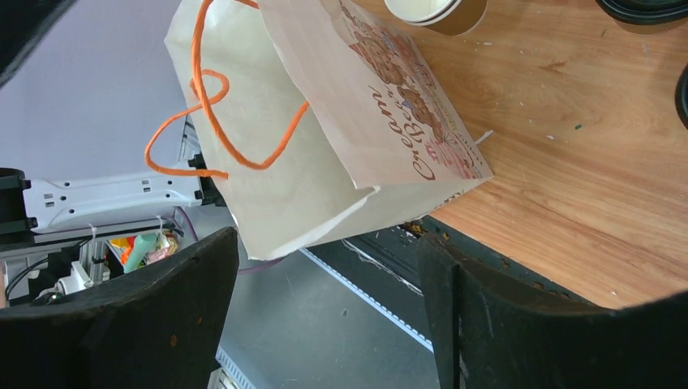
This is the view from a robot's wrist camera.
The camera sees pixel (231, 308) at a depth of 74 centimeters.
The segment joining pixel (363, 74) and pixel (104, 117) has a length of 63 centimeters.
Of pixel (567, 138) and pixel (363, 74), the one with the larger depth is pixel (567, 138).
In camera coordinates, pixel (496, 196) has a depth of 40 centimeters.
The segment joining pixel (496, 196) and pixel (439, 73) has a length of 16 centimeters.
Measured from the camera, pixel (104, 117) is 67 centimeters away.
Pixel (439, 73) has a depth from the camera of 43 centimeters.
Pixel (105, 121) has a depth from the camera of 68 centimeters.
